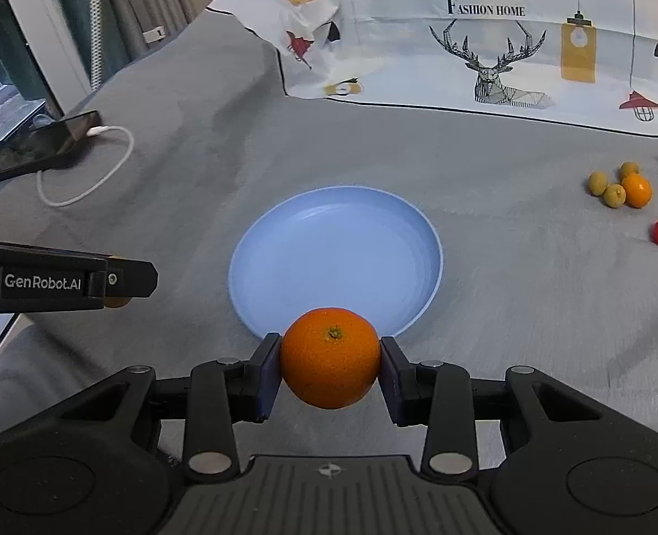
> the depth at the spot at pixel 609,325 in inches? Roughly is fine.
In this image, the depth of the spot at pixel 609,325 is roughly 11 inches.
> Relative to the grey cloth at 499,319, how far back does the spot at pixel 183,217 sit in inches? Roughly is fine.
Measured from the camera, the spot at pixel 183,217 sits behind the grey cloth at 499,319 by 4 inches.
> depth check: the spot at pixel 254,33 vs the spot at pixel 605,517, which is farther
For the spot at pixel 254,33 versus the spot at pixel 605,517, the deeper object is the spot at pixel 254,33.
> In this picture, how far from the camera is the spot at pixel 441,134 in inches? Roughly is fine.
The image puts the spot at pixel 441,134 at a depth of 19 inches.
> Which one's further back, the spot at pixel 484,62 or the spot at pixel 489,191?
Between the spot at pixel 484,62 and the spot at pixel 489,191, the one lying at greater depth is the spot at pixel 484,62.
